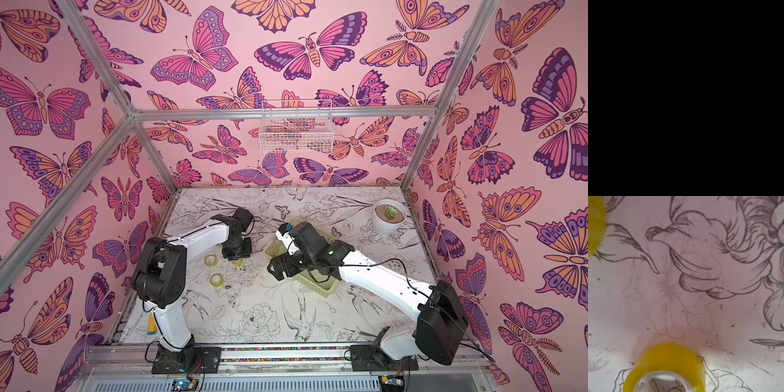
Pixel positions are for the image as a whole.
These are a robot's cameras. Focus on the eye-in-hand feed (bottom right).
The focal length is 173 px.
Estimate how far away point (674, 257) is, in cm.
9.1
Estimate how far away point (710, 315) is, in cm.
10.1
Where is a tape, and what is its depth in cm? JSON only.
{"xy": [668, 361], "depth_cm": 9.3}
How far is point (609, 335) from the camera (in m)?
0.106
